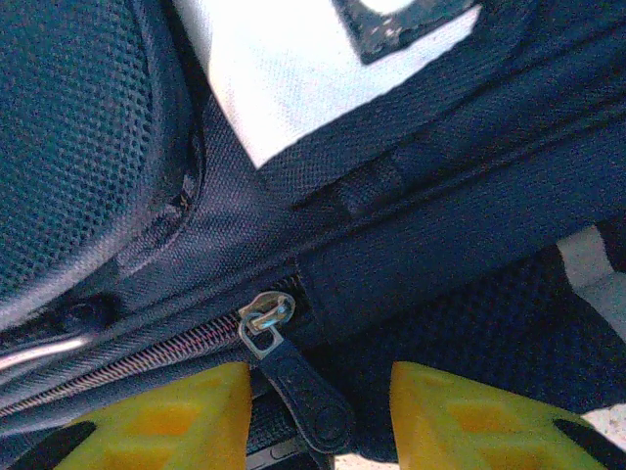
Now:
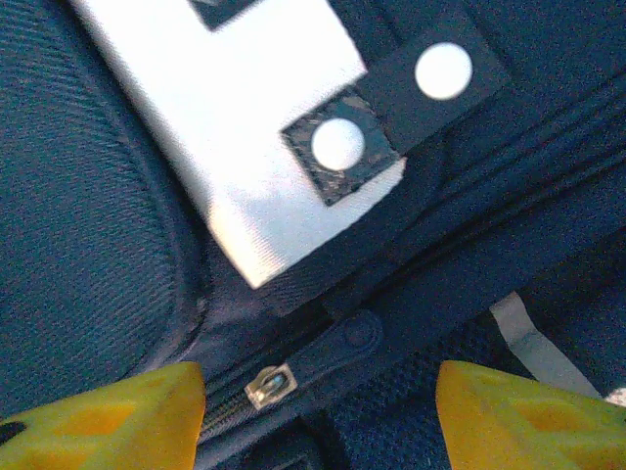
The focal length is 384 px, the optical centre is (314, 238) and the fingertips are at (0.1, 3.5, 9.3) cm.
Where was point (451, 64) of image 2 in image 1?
out of view
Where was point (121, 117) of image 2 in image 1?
out of view
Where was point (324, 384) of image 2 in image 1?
[340, 314]
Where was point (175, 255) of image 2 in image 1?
[154, 89]
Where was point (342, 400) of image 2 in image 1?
[367, 331]
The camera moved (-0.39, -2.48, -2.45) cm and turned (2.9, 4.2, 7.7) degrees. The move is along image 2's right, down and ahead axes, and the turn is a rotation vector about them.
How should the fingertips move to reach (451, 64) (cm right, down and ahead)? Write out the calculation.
Same point in image 1: out of view, so can't triangulate
Depth by eye ≈ 10.1 cm
Right of the camera = (x − centre x) × depth ÷ focal length = (451 − 314) × 10.1 ÷ 384 = 3.6 cm
Down from the camera = (y − centre y) × depth ÷ focal length = (64 − 238) × 10.1 ÷ 384 = -4.6 cm
Offset = (right, down, depth) − fingertips = (3.6, -4.6, 10.1) − (0.1, 3.5, 9.3) = (3.5, -8.1, 0.8) cm
Between the fingers? no
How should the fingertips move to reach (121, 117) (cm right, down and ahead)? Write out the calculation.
Same point in image 1: out of view, so can't triangulate
Depth by eye ≈ 10.3 cm
Right of the camera = (x − centre x) × depth ÷ focal length = (121 − 314) × 10.3 ÷ 384 = -5.2 cm
Down from the camera = (y − centre y) × depth ÷ focal length = (117 − 238) × 10.3 ÷ 384 = -3.2 cm
Offset = (right, down, depth) − fingertips = (-5.2, -3.2, 10.3) − (0.1, 3.5, 9.3) = (-5.3, -6.7, 1.0) cm
Between the fingers? no
